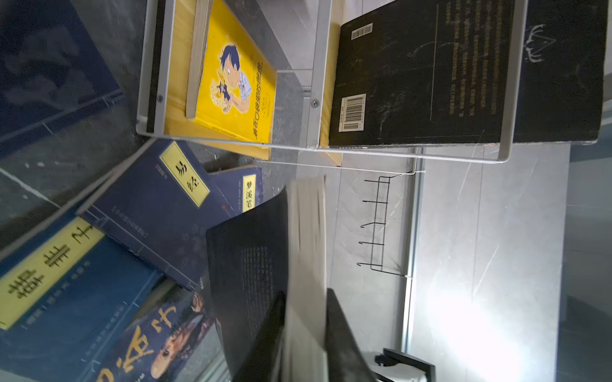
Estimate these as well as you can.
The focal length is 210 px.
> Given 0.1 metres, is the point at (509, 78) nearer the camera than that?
No
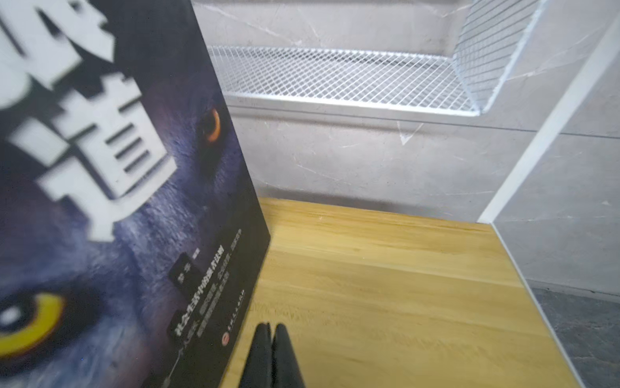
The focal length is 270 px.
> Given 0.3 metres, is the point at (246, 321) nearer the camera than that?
Yes
